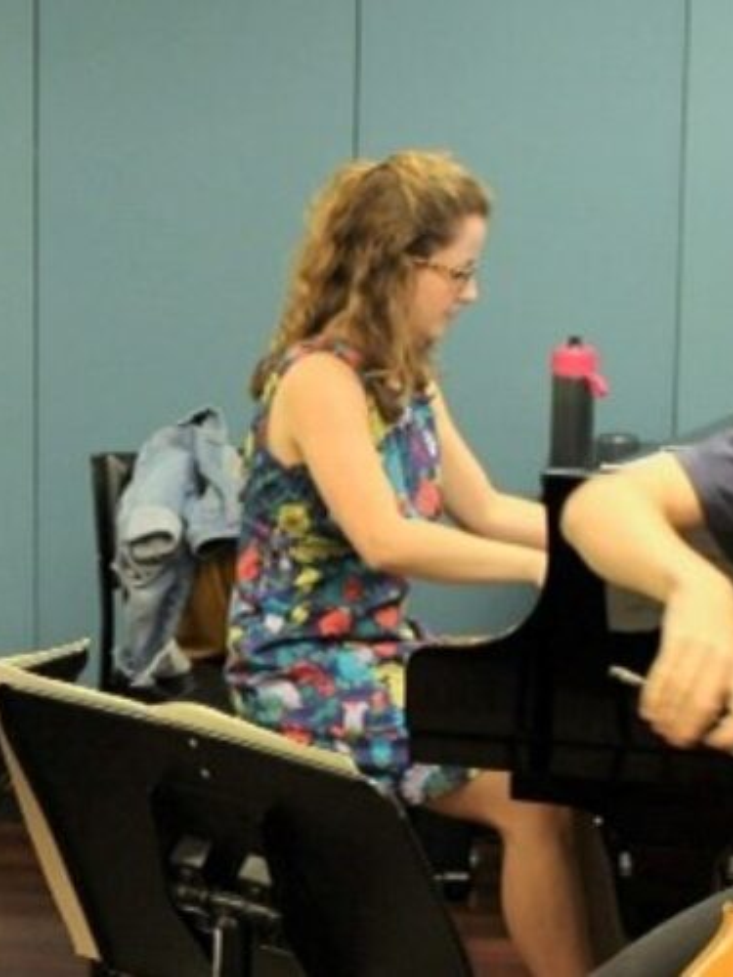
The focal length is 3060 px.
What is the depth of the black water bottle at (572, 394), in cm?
485.9
